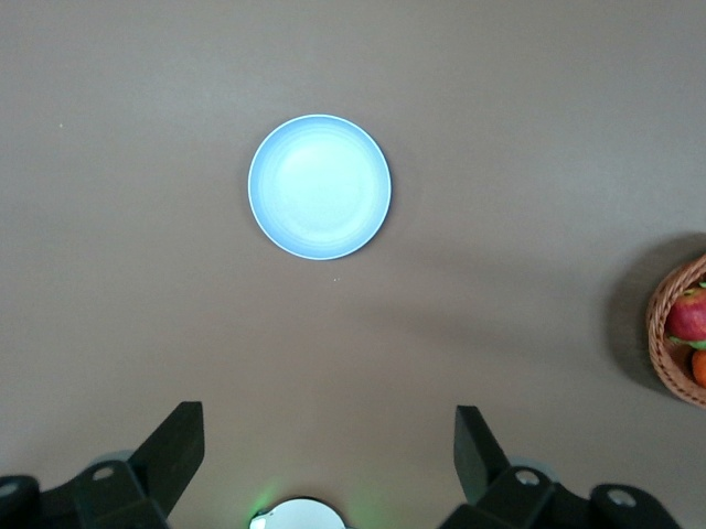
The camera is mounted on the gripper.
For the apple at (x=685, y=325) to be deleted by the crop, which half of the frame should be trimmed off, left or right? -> Right
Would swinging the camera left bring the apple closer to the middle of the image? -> No
